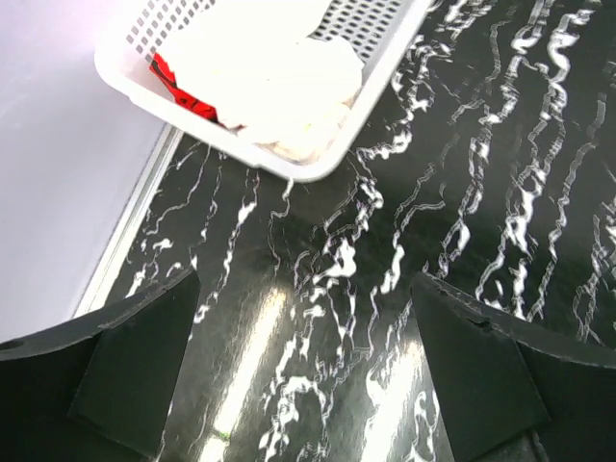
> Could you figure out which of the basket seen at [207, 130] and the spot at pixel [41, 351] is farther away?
basket seen at [207, 130]
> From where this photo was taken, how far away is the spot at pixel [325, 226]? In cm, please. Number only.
41.7
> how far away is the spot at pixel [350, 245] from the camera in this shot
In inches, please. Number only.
16.2
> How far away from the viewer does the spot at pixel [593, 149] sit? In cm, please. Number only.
40.4
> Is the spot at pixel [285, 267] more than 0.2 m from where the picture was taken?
yep
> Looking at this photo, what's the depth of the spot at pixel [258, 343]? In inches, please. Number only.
15.9
